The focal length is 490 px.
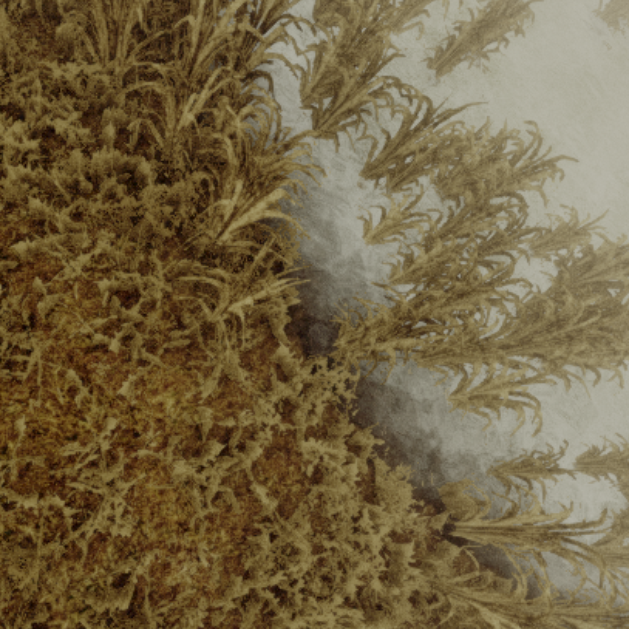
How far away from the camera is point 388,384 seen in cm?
571

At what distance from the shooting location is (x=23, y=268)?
4.45 m

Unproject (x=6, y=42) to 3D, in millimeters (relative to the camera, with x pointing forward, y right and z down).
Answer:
(4353, -2699, -2423)

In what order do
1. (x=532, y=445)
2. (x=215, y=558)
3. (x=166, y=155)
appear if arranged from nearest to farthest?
1. (x=215, y=558)
2. (x=166, y=155)
3. (x=532, y=445)

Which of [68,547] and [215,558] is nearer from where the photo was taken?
[68,547]

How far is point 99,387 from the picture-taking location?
450cm

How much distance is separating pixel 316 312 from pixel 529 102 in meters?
6.52

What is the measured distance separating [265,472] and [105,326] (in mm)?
1979

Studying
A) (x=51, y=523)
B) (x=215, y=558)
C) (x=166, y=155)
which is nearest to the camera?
(x=51, y=523)

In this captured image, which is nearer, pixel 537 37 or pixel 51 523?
pixel 51 523

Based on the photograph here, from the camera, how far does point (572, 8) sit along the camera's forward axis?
33.2ft

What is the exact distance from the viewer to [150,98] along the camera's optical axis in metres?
5.18

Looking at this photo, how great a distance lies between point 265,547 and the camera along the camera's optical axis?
451 centimetres

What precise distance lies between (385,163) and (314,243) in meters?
1.28

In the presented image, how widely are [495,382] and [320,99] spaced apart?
3676mm

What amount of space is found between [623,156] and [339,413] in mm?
8677

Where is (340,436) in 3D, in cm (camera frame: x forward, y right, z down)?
(495, 28, 115)

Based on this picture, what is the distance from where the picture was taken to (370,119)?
21.7 feet

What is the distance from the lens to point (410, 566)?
527 cm

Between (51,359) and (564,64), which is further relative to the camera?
(564,64)

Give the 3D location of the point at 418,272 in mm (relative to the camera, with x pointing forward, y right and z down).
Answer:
(5350, 1158, -481)

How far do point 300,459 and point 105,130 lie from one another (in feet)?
12.0

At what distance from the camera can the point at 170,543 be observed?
14.7 feet
